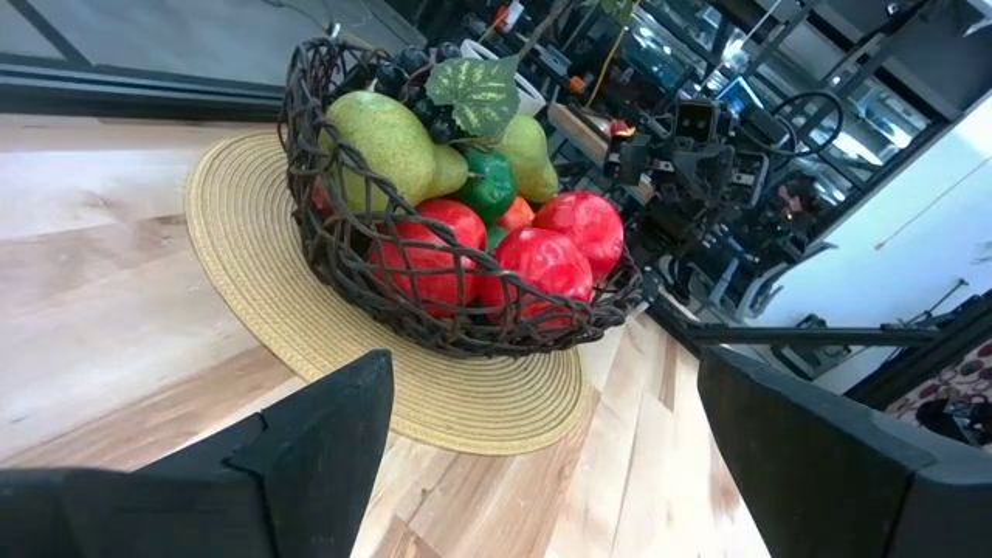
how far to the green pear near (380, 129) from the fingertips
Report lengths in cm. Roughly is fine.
The gap is 22cm.
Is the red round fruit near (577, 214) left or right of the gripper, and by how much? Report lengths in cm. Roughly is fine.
My estimate is 5cm right.
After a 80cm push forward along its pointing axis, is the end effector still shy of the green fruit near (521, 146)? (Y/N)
N
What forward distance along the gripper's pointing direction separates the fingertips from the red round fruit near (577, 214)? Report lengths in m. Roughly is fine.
0.31m in the pointing direction.
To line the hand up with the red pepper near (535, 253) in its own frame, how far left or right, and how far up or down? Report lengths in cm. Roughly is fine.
Move the gripper 1cm right and 4cm down.
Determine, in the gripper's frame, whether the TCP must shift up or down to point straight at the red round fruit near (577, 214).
It's down.
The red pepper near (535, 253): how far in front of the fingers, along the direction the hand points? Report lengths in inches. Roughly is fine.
9in or so.
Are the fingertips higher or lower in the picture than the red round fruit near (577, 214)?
The fingertips are lower in the picture.
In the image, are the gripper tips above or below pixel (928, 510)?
In the image, the gripper tips are above pixel (928, 510).
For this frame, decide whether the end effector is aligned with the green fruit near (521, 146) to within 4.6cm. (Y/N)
Y
